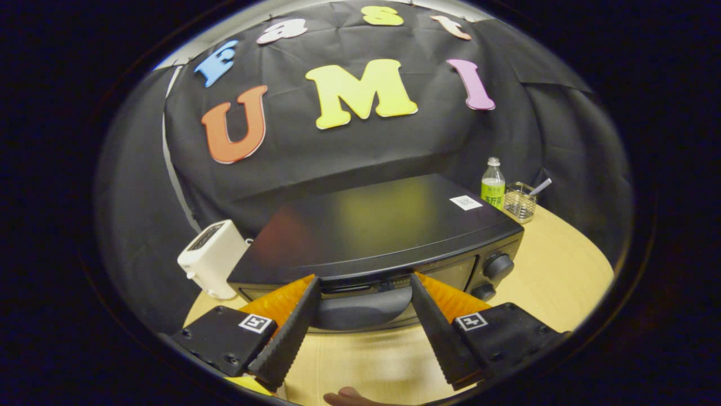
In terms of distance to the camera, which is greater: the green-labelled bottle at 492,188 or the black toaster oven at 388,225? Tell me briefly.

Looks like the green-labelled bottle.

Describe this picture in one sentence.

A fisheye view shows a gripper's two jaws in front of a black oven on a light wooden table, with a white appliance and a bottle beside it and colourful letters on a black cloth backdrop.

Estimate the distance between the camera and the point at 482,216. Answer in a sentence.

It's about 17.1 cm away.

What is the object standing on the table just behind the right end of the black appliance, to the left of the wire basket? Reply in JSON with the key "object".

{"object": "bottle with a green label"}

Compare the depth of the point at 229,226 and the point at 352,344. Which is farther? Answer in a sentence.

The point at 229,226 is the more distant one.

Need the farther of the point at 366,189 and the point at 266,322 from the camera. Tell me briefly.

The point at 366,189.

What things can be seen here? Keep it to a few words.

Gripper jaws, black oven, white toaster, bottle, wire basket, table, colourful letters

